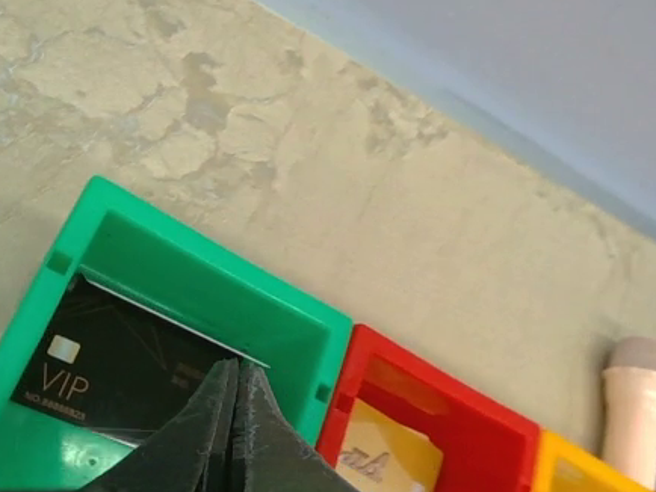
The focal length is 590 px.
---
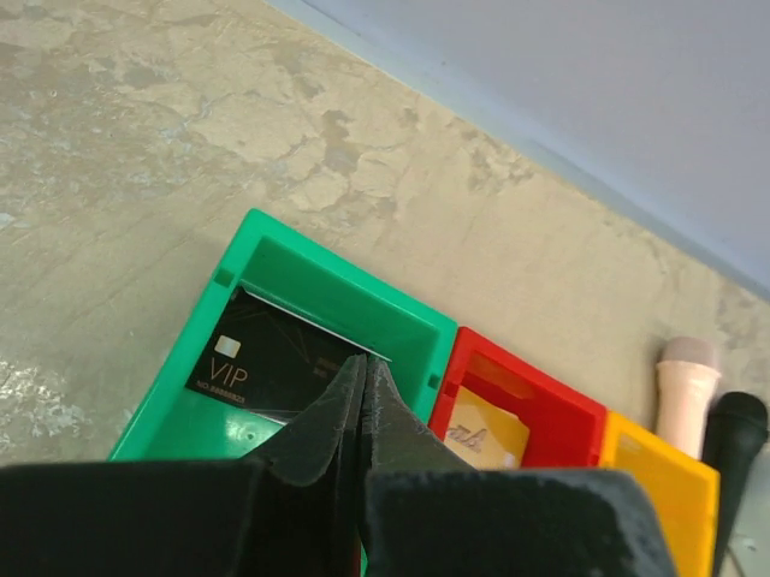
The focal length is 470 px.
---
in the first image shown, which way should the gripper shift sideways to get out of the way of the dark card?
right
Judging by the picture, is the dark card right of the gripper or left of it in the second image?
left
